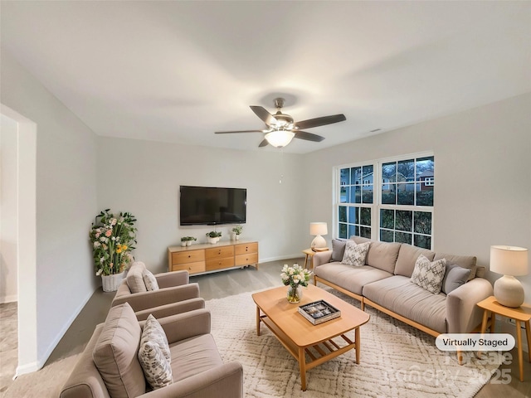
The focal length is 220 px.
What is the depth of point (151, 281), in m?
2.289
